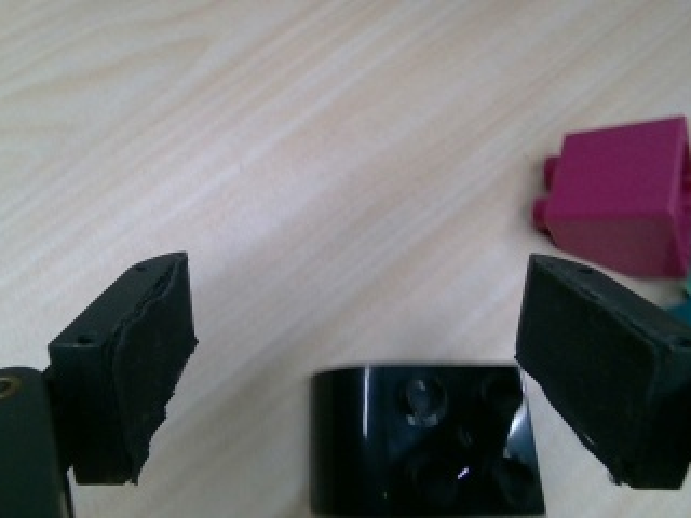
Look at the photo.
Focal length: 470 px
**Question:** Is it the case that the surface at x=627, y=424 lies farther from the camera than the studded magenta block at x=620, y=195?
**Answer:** No

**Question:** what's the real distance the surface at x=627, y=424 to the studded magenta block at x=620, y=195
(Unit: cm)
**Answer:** ~7.1 cm

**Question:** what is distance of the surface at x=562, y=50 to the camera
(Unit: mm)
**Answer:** 175 mm.

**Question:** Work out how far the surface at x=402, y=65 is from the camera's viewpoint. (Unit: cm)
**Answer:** I'd say 16.6 cm.

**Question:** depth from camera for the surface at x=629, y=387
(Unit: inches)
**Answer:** The surface at x=629, y=387 sits about 2.9 in away.

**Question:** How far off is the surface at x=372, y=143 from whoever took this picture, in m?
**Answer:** 0.153 m or so.

